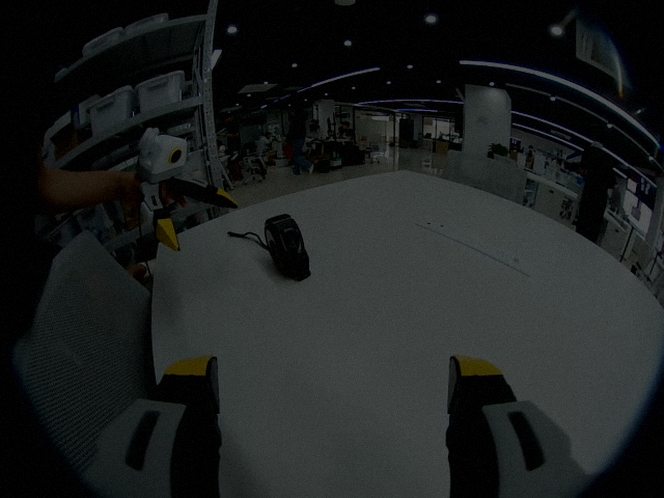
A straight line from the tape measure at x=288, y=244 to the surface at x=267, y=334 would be 13.7 centimeters long.
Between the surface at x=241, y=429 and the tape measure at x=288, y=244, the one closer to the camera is the surface at x=241, y=429.
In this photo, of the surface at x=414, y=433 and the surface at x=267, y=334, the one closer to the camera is the surface at x=414, y=433.
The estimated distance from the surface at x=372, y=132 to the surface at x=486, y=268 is 583.2 centimeters.
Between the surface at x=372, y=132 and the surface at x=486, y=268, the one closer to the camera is the surface at x=486, y=268.
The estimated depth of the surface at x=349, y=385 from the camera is 19.1 centimeters.
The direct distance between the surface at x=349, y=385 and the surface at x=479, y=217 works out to 58.7 centimeters.
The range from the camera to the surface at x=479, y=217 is 53.6 centimeters.
